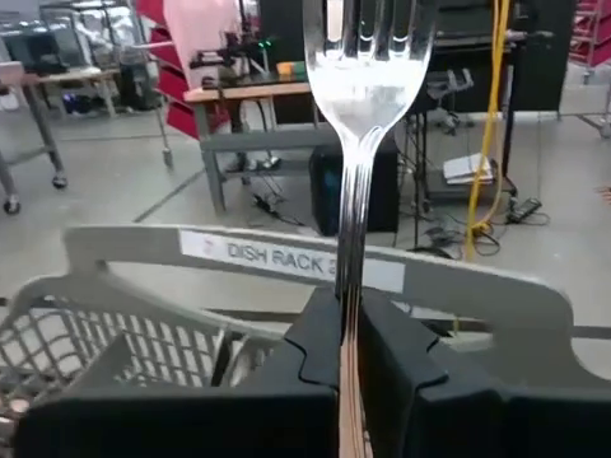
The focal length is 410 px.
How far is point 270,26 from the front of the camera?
2927 mm

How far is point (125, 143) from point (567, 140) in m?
4.603

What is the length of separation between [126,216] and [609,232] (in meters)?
2.978

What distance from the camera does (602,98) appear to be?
4.182 metres

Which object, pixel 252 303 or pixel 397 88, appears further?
pixel 252 303

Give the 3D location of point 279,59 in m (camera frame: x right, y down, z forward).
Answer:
(-0.188, -1.221, 2.957)

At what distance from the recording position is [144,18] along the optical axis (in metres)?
3.599

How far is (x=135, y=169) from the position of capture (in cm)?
397.4

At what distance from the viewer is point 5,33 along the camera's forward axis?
445.5 centimetres

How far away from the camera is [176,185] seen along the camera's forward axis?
3.438 m

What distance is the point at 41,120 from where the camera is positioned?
137.54 inches

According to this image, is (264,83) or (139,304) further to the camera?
(264,83)

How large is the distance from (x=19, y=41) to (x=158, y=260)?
579.1 cm

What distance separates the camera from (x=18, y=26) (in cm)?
454.4

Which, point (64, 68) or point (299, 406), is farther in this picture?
point (64, 68)

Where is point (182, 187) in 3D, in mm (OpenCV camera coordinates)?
(-1005, -338, 3366)

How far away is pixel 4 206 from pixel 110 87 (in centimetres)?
287.3
